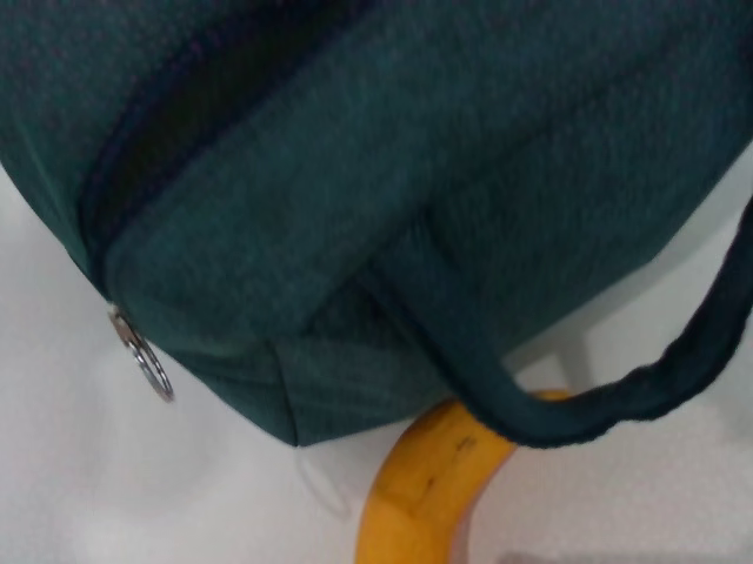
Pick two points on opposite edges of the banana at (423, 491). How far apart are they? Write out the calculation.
True size ≈ 3.7 cm
Opposite edges: (381, 468), (466, 516)
Size in pixels = √((466 − 381)² + (516 − 468)²) = 98 px
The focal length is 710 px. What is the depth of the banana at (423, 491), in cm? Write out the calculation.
Depth = focal length × true size ÷ size in pixels = 710 × 3.7 ÷ 98 = 26.8 cm
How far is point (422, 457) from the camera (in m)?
0.268
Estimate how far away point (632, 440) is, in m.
0.298
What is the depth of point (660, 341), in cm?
31.0
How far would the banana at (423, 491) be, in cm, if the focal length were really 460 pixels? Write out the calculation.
Depth = focal length × true size ÷ size in pixels = 460 × 3.7 ÷ 98 = 17.4 cm
